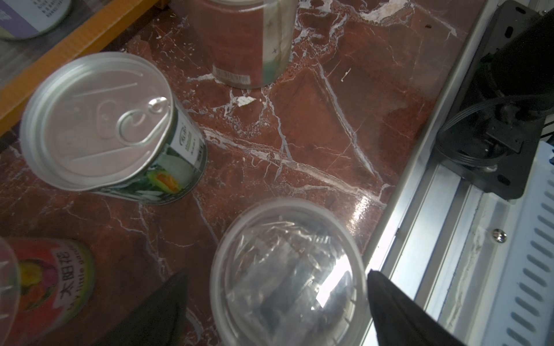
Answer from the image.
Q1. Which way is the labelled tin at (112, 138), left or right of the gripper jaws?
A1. left

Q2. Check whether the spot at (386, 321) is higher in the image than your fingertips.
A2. no

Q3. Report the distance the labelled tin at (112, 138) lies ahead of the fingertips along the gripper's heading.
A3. 3.7 centimeters

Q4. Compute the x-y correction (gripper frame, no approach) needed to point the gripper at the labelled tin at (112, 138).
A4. left 8.6 centimeters / up 5.7 centimeters

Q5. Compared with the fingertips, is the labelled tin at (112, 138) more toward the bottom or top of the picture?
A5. top

